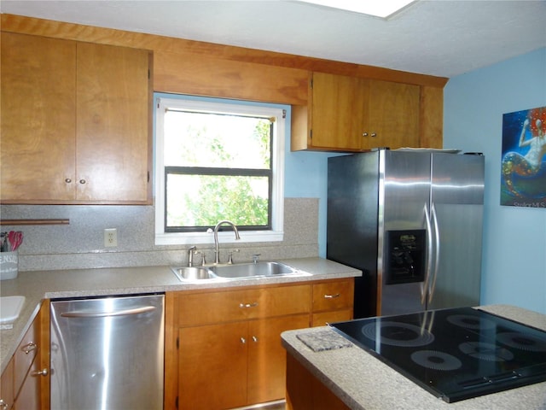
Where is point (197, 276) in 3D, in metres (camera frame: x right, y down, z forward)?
(-0.51, 0.48, 2.63)

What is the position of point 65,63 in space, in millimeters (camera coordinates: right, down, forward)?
(-1156, -785, 2182)

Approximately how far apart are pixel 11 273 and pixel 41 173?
58cm

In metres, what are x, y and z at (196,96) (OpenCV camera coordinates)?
(-0.53, -0.75, 2.71)

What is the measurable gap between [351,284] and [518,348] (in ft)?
4.61

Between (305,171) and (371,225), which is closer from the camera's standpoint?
(371,225)

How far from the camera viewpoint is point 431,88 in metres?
3.14

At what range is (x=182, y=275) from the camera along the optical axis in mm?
2547

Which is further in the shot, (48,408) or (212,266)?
(212,266)

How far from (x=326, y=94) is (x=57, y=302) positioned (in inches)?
82.7

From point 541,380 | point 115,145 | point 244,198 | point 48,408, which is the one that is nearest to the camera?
point 541,380

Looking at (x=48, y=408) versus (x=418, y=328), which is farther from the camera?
(x=48, y=408)

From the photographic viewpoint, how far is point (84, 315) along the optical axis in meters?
1.97

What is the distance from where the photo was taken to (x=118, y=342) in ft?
6.70

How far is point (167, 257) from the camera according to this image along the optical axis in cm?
268

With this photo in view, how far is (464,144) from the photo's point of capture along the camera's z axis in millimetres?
3033

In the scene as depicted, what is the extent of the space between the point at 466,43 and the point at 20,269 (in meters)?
3.05

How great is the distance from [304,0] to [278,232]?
1.78 m

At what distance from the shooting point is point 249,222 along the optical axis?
3.00 metres

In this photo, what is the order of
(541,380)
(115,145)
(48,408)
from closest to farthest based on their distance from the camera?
(541,380) → (48,408) → (115,145)

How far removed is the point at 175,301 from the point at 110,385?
0.53 metres

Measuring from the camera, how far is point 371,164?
256 centimetres

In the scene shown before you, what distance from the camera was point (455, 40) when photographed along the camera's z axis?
2.38 m
